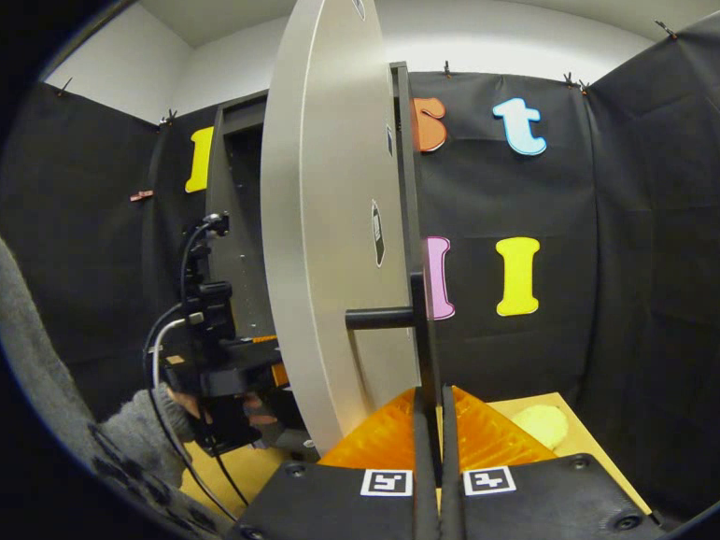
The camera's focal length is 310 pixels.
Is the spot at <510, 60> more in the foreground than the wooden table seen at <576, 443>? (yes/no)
no
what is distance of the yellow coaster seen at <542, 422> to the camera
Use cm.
Around 43.7 centimetres.
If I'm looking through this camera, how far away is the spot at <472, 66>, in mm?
That's 809 millimetres.
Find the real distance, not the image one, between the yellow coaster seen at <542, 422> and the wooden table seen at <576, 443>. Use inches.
That's roughly 4.4 inches.
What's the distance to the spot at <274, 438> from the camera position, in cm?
Close to 53.8 centimetres.
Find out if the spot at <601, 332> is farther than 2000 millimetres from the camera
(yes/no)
no
